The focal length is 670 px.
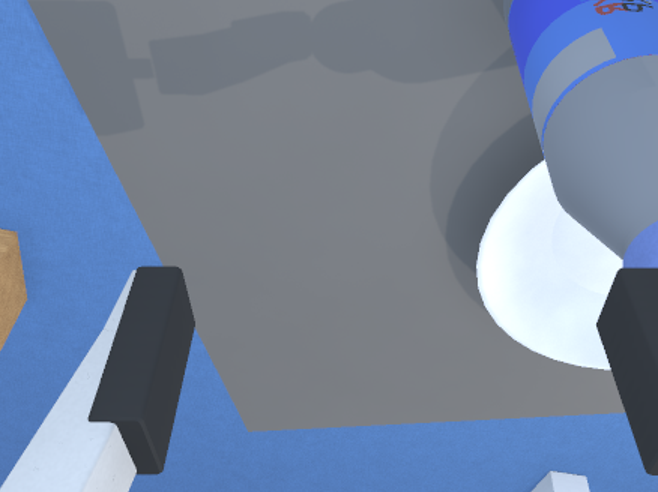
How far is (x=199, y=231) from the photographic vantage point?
1.166 ft

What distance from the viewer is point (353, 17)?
0.263 meters

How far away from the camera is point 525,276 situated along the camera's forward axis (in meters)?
0.347

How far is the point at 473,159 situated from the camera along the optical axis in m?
0.310

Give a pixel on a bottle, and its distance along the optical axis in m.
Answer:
[639, 126], 0.158 m

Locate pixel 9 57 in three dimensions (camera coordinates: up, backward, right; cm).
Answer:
(30.0, -106.4, -50.6)

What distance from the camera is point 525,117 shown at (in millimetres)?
291

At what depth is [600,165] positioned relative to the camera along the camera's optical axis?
0.163m

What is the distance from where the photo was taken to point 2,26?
1.026m

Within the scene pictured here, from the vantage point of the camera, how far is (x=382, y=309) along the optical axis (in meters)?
0.392

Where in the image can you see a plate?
(574, 272)

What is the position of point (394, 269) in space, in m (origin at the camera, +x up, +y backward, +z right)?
(-0.013, -0.367, 0.036)
